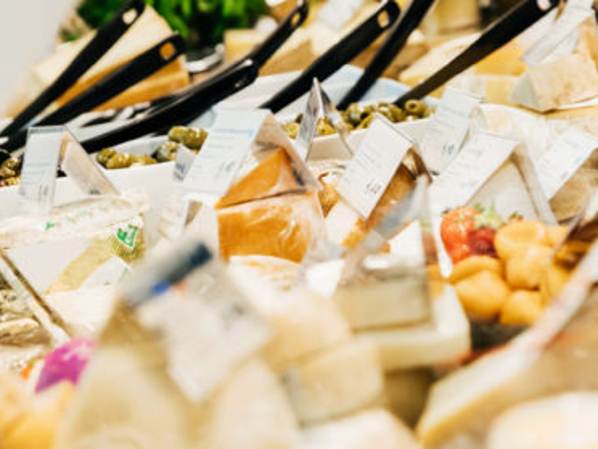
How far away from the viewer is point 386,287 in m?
1.05

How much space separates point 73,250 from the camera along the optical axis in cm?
164

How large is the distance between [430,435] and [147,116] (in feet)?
4.02

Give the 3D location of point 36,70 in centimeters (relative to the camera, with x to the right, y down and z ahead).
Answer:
(-46, -27, 257)

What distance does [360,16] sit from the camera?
2.67 metres

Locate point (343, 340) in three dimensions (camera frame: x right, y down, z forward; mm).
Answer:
(30, 78, 991)

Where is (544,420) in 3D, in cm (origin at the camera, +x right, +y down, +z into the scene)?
(15, 12, 92)

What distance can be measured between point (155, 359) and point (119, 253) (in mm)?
758

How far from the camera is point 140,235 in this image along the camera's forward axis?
167 centimetres

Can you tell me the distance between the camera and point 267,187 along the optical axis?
1.60 m

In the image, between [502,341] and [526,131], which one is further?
[526,131]

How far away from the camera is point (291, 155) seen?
161 cm

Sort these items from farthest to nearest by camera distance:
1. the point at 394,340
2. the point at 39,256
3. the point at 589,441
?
1. the point at 39,256
2. the point at 394,340
3. the point at 589,441

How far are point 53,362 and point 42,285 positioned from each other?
489mm

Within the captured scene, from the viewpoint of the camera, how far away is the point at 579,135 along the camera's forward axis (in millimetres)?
1585

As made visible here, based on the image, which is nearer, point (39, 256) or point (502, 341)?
point (502, 341)

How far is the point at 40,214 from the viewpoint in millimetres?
1755

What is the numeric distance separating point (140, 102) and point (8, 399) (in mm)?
1433

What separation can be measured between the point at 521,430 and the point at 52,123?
1455 mm

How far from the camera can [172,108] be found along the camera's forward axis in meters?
2.11

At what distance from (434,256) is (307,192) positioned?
0.42 metres

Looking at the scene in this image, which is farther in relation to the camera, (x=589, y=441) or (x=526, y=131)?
(x=526, y=131)

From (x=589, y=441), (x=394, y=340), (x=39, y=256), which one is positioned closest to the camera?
(x=589, y=441)
